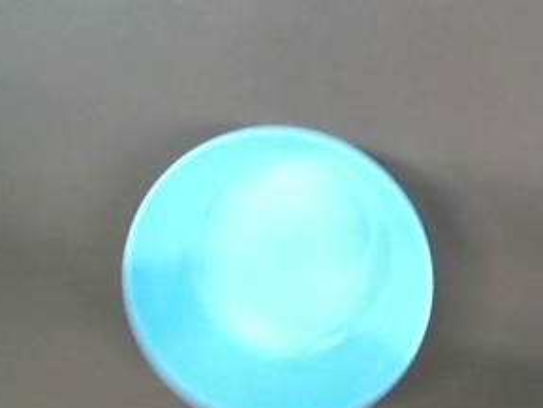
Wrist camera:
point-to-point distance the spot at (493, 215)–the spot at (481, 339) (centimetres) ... 5.5
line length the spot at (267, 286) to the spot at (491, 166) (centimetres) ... 11.0
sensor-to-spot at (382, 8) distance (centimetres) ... 29.4
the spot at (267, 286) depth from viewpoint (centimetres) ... 32.3
